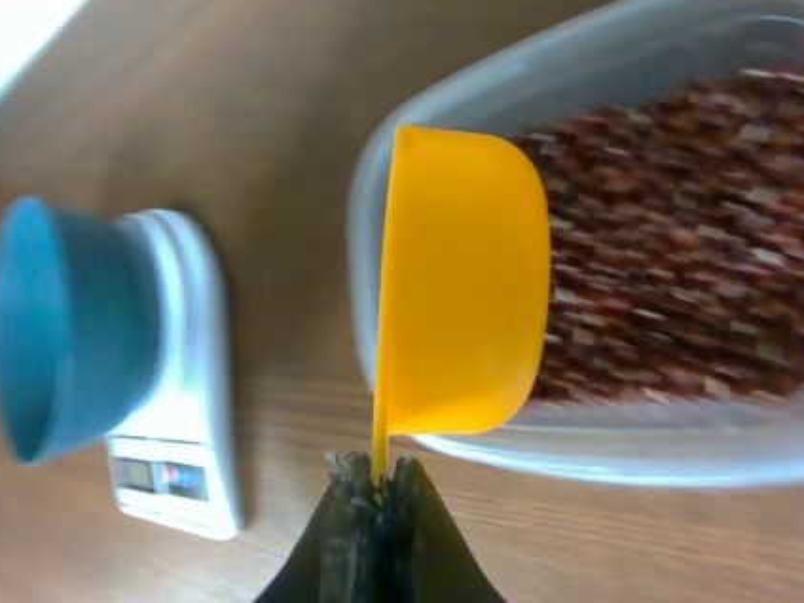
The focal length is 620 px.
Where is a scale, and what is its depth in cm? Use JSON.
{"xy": [171, 442], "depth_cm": 41.3}
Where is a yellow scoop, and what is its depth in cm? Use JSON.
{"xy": [465, 222], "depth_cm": 10.6}
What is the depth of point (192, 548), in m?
0.43
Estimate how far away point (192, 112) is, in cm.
46.0
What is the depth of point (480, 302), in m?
0.10
